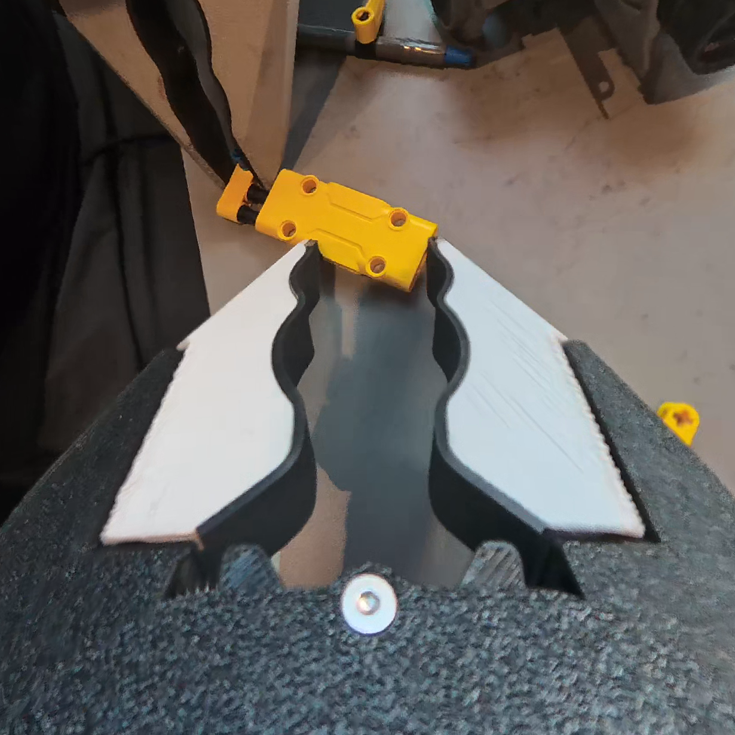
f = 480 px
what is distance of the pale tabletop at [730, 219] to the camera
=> Roughly 13.4 centimetres from the viewpoint.
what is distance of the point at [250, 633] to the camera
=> Roughly 5.4 centimetres from the viewpoint.
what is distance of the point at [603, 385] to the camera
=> Roughly 8.7 centimetres from the viewpoint.
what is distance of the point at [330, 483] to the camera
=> Roughly 15.3 centimetres from the viewpoint.
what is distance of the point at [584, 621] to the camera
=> Roughly 5.5 centimetres from the viewpoint.
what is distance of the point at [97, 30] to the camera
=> Roughly 11.9 centimetres from the viewpoint.
